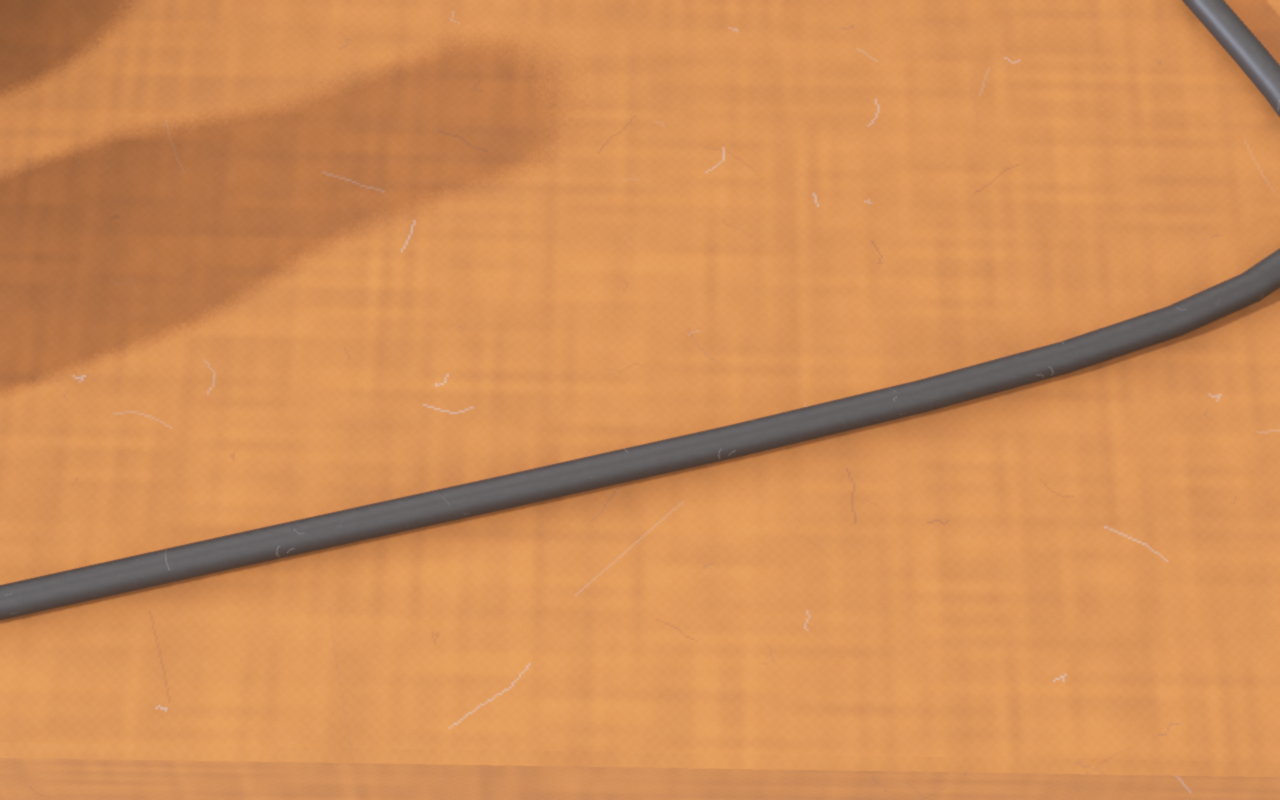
<question>How much distance lies between the spot at pixel (1011, 786) and the spot at pixel (775, 24), point to point?
Options: 7.6 cm | 16.4 cm</question>
<answer>16.4 cm</answer>
<question>What depth does the camera see the spot at pixel (938, 264) at?
Options: 55.0 cm | 120.2 cm | 262.6 cm | 25.2 cm</question>
<answer>55.0 cm</answer>
<question>For this image, is the spot at pixel (775, 24) less than 88 cm away from the camera?
Options: No | Yes</question>
<answer>Yes</answer>
<question>Can you measure the spot at pixel (368, 273) to the spot at pixel (938, 264)?
Options: 40.3 cm | 20.9 cm | 10.8 cm</question>
<answer>10.8 cm</answer>
<question>So how far away from us is the spot at pixel (678, 99) in this picture?
Options: 37.0 cm | 87.2 cm | 24.1 cm | 56.8 cm</question>
<answer>56.8 cm</answer>
<question>dist the spot at pixel (678, 99) to the spot at pixel (579, 30)?
Options: 2.6 cm | 4.1 cm</question>
<answer>2.6 cm</answer>
<question>Camera-to-spot at pixel (1011, 786) range?
Options: 75.8 cm | 50.7 cm</question>
<answer>50.7 cm</answer>
